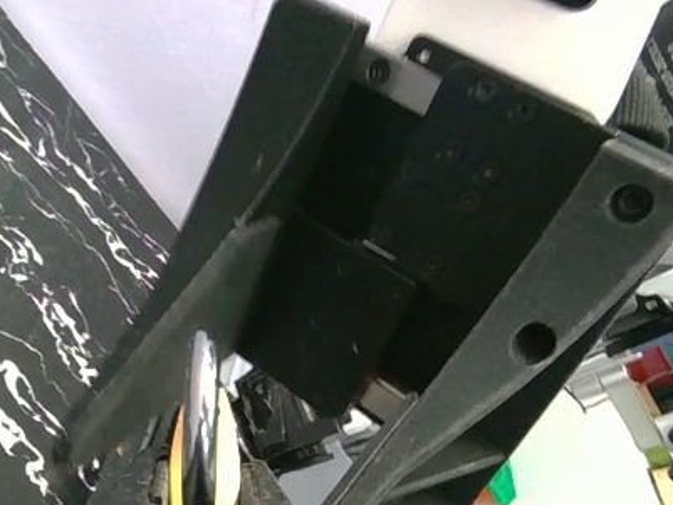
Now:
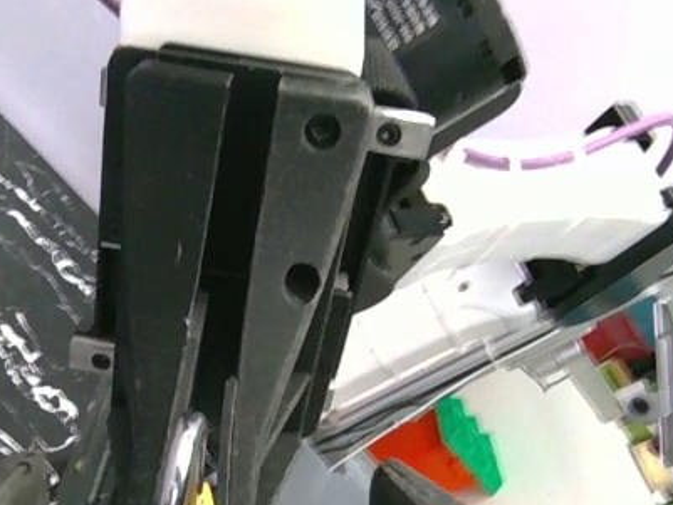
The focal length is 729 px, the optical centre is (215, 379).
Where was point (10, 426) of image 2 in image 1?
[58, 406]
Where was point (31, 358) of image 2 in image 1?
[81, 339]
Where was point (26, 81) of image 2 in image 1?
[92, 57]
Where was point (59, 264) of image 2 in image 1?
[113, 245]
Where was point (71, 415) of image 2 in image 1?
hidden
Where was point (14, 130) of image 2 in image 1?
[76, 106]
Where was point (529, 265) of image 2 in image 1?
hidden
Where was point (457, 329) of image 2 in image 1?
hidden
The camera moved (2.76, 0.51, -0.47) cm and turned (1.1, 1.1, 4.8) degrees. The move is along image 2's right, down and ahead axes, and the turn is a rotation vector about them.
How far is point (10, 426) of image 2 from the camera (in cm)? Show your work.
In image 1: (58, 406)
Lens distortion: small
With the camera's turn undone = (58, 406) rotated by (-1.1, -1.1, -4.8) degrees = (47, 434)
Shift in x = 47 − 10 = 37 px
Pixels from centre = 47 − 215 = -168 px
Depth = (focal length × move right − pixels from centre × move ahead) / shift = (729 × 2.76 − (-168) × (-0.47)) / 37 = (2012.04 − 78.96) / 37 = 1933.08 / 37 = 52.2 cm
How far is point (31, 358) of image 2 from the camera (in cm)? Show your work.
In image 1: (81, 339)
Lens distortion: small
With the camera's turn undone = (81, 339) rotated by (-1.1, -1.1, -4.8) degrees = (64, 365)
Shift in x = 64 − 31 = 33 px
Pixels from centre = 64 − 215 = -151 px
Depth = (focal length × move right − pixels from centre × move ahead) / shift = (729 × 2.76 − (-151) × (-0.47)) / 33 = (2012.04 − 70.97) / 33 = 1941.07 / 33 = 58.8 cm
